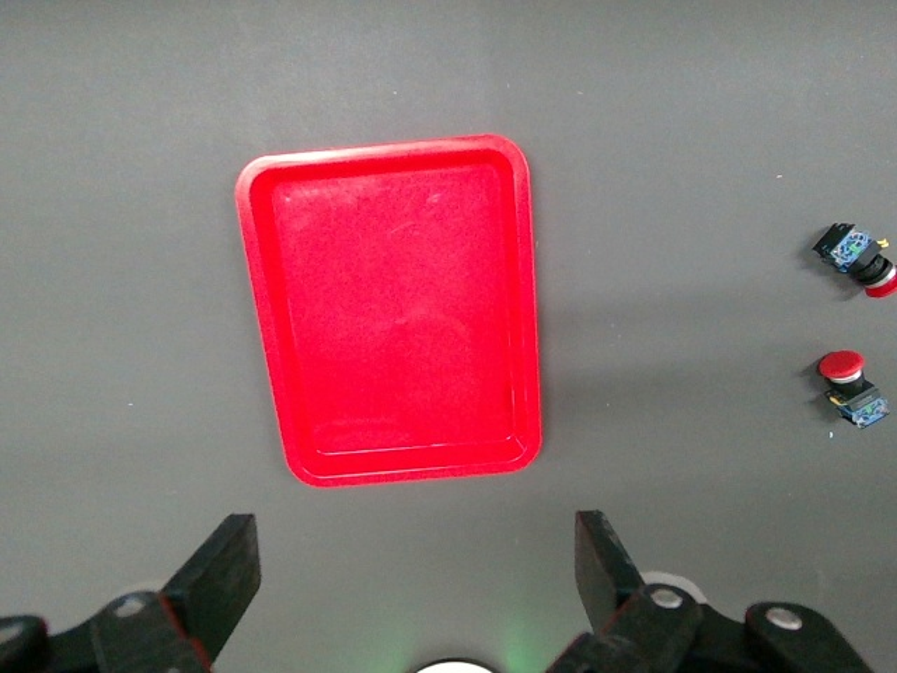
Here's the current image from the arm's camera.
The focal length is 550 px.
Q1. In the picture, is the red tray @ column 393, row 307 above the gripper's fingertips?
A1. Yes

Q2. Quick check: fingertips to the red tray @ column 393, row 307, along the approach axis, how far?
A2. 38.9 cm

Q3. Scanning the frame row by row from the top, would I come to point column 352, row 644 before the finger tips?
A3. No

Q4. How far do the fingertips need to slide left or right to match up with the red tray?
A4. Left by 5.0 cm

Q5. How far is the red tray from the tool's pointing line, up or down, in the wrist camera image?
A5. Up by 6.3 cm

